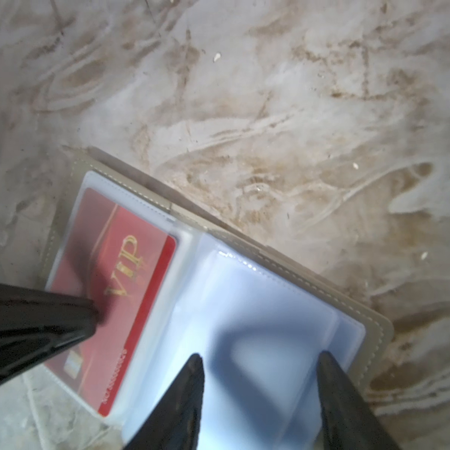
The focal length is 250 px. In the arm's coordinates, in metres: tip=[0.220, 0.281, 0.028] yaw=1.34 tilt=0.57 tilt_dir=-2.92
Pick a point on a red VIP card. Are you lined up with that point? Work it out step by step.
Red VIP card: pixel (117, 257)
Going straight down, the gripper lands at: (261, 360)
Error right in the picture: about -0.065 m
Error up in the picture: about 0.037 m
Picture right, in the arm's axes = (cos(yaw), sin(yaw)) = (cos(1.34), sin(1.34)) = (0.229, 0.973)
Picture up, in the arm's axes = (-sin(yaw), cos(yaw)) = (-0.973, 0.229)
Move = error right * picture right + error up * picture up = -0.065 * (0.229, 0.973) + 0.037 * (-0.973, 0.229) = (-0.051, -0.055) m
New position = tip + move = (0.220, 0.281) + (-0.051, -0.055) = (0.169, 0.226) m
Distance to move = sqrt((-0.051)^2 + (-0.055)^2) = 0.075 m
Lined up (within 0.02 m)? 0.075 >= 0.02, so no
